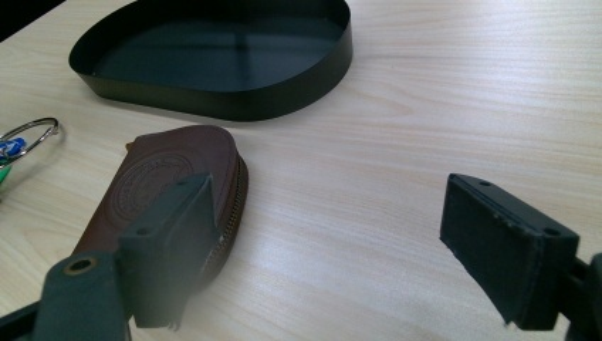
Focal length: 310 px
Operator: Of the point at [151, 139] and the point at [524, 266], which one is farther from the camera?
Robot: the point at [151, 139]
Operator: Check which of the point at [359, 169] and the point at [85, 40] is farther from the camera.
Robot: the point at [85, 40]
Operator: Which is at a greater distance from the camera, the point at [335, 193] or the point at [294, 309]?
Robot: the point at [335, 193]
Operator: I want to know how far the point at [541, 186] is from the camera. I need it in centimeters.
Robot: about 16.0 cm
Operator: Checking: how far is the point at [541, 186] from the point at [151, 139] (centimeters)?
Robot: about 23.4 cm
Operator: Between the point at [335, 193] and the point at [524, 266], what's the distance (centimeters)?
Robot: about 12.0 cm
